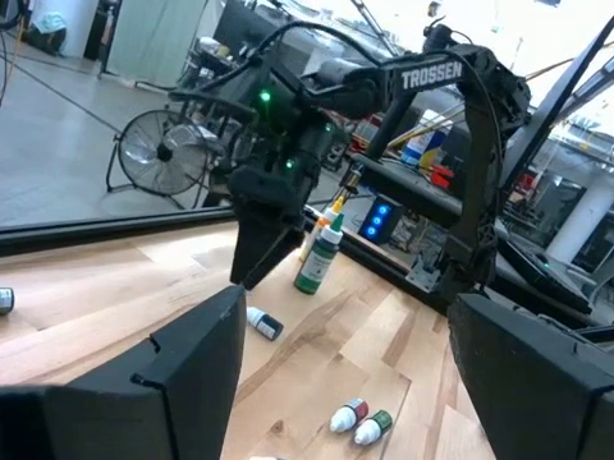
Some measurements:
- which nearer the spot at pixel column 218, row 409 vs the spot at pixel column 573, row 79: the spot at pixel column 218, row 409
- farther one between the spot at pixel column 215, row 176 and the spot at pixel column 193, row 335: the spot at pixel column 215, row 176
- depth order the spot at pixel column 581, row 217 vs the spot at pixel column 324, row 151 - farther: the spot at pixel column 581, row 217
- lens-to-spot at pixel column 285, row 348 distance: 44 cm
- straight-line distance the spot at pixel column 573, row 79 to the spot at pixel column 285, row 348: 86 cm
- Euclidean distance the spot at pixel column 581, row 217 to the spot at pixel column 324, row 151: 389 cm
